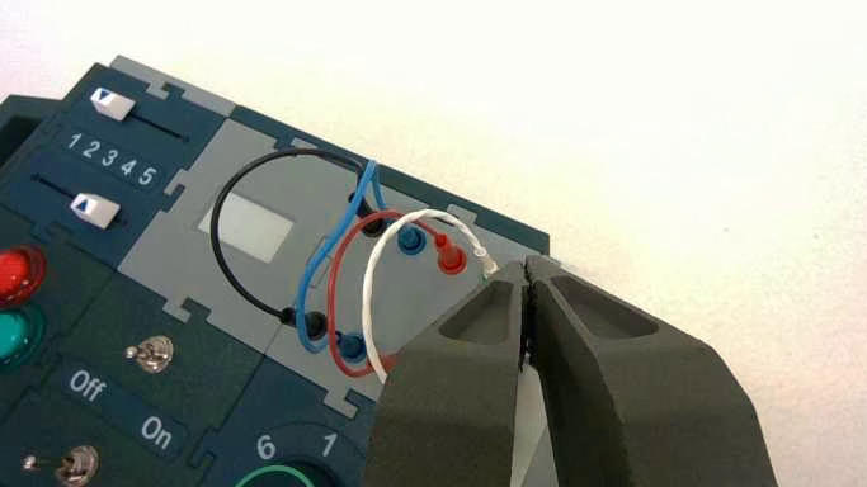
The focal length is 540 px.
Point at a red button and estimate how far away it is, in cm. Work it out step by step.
Location: (13, 270)
Edge pixels: (12, 249), (12, 306)
Apparent size = 306 - 249 = 57 px
Real size: about 2.9 cm
Distance from the camera = focal length * real size / apparent size = 540 * 2.9 / 57 = 27.5 cm
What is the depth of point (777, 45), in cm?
39.5
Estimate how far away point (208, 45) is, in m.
0.45
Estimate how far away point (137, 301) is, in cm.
27.1
